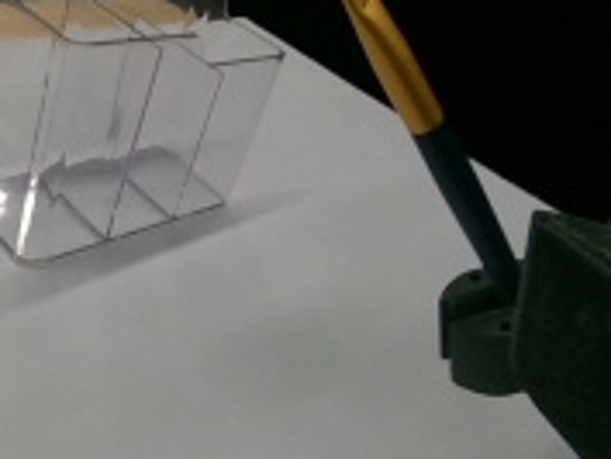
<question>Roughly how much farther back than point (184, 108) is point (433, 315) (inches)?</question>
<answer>2.7 inches</answer>
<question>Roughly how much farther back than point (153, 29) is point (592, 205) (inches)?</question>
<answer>30.9 inches</answer>
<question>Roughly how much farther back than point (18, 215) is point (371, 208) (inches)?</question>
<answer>6.3 inches</answer>
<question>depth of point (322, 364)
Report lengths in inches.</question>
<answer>12.3 inches</answer>
